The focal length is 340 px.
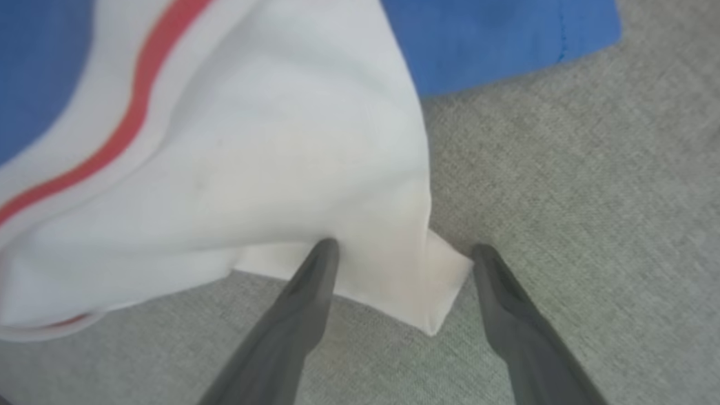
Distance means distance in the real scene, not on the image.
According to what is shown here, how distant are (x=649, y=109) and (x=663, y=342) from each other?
70 millimetres

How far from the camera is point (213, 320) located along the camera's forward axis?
111 millimetres

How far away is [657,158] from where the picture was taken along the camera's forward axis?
88 millimetres

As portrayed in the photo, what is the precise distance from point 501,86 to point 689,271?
0.08 m

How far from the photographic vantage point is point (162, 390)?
120 mm

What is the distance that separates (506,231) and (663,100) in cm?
5.6

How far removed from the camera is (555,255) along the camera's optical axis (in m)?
0.09

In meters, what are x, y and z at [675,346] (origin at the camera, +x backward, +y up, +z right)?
(-0.093, -0.045, 0.097)

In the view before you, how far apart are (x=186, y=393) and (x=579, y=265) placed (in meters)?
0.14

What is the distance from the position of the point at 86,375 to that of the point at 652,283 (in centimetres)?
19.3

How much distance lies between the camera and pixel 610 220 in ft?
0.30

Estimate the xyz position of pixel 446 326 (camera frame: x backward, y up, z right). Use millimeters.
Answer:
(-101, -38, 26)

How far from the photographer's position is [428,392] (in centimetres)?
10.4

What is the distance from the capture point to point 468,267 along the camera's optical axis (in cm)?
9.8

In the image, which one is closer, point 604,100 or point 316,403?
point 604,100

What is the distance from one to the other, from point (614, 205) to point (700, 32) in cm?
5.3

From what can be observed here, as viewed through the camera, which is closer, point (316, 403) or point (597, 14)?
point (597, 14)

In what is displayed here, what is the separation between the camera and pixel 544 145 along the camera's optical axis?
0.09 metres

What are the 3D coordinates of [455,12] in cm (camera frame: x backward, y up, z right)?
(-8.9, 5.0, 2.5)

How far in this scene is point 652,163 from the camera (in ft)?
0.29
